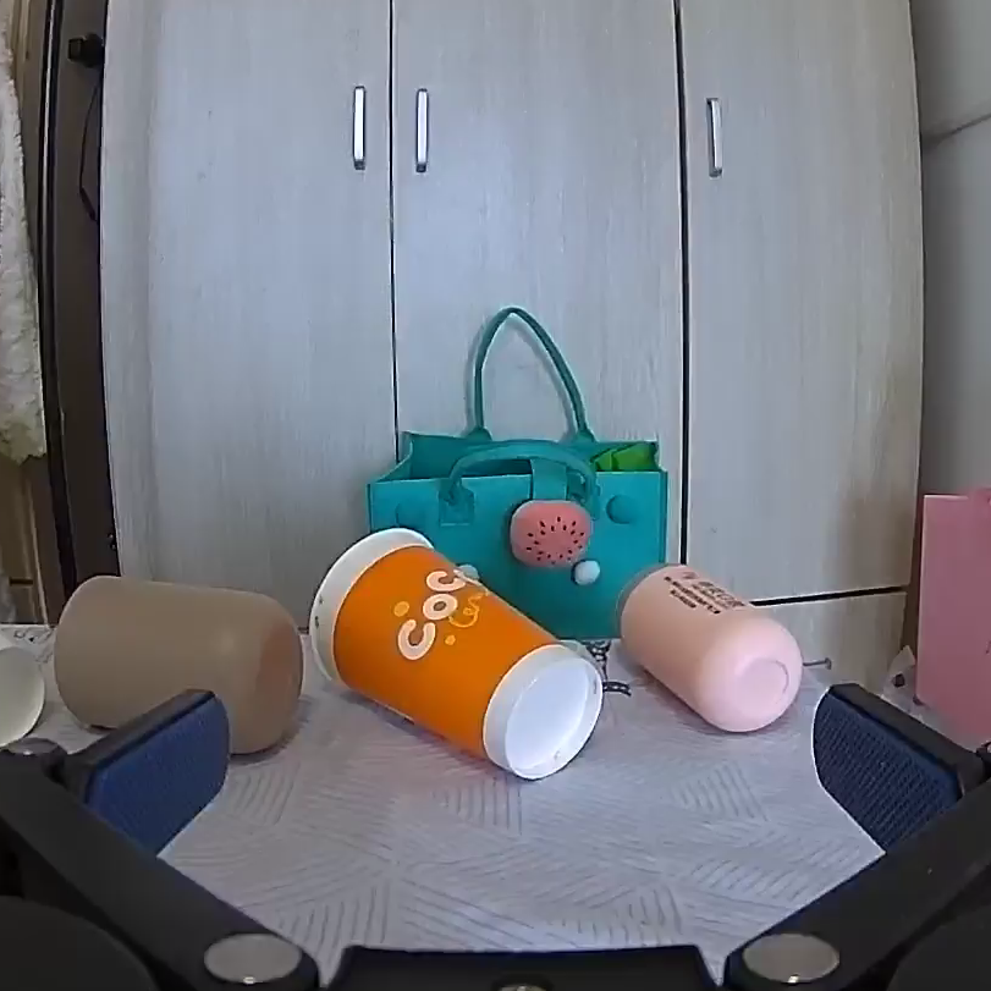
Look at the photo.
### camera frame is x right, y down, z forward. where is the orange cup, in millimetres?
(-52, 62, 412)

